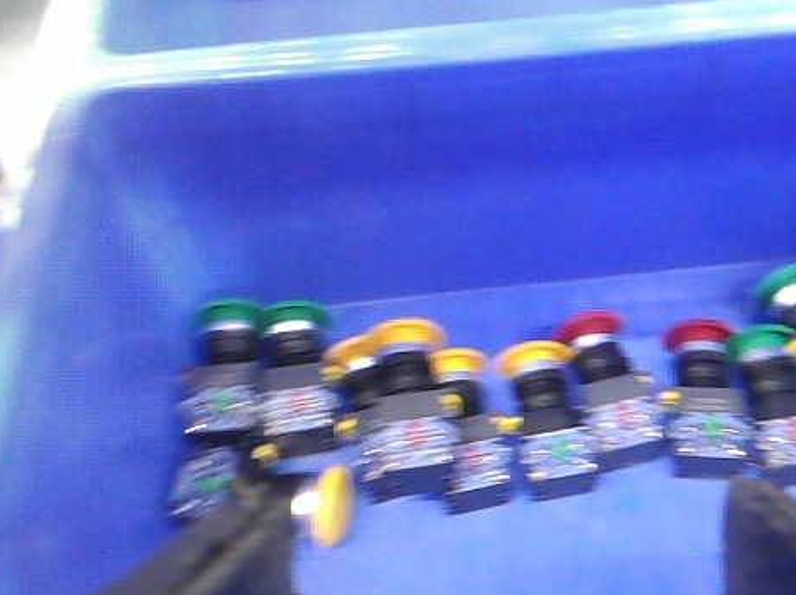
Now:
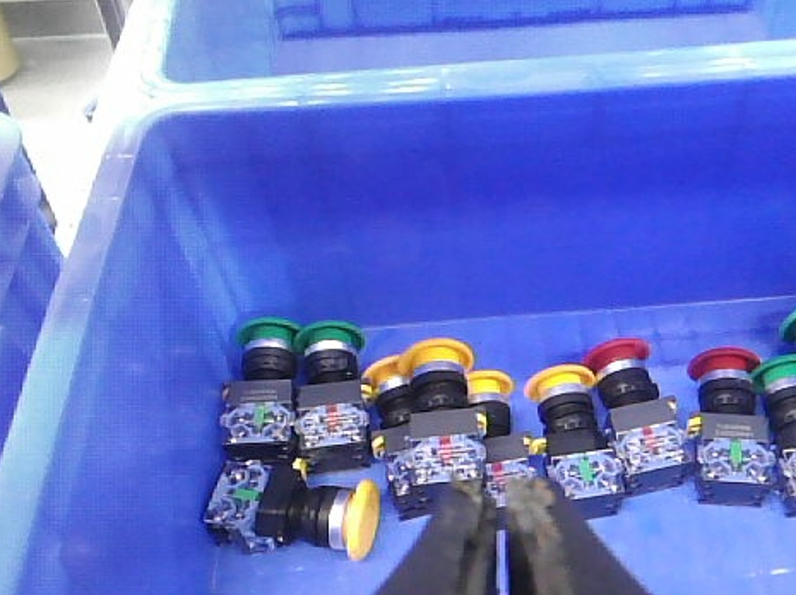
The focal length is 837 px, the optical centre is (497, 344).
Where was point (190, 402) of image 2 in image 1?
[148, 389]
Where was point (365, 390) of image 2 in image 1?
[332, 372]
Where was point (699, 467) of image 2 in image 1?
[674, 442]
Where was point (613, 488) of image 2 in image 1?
[587, 466]
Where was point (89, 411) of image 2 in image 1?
[34, 410]
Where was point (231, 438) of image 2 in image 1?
[193, 426]
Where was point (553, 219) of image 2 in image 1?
[521, 190]
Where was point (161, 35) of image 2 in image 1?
[101, 2]
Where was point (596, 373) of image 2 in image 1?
[569, 348]
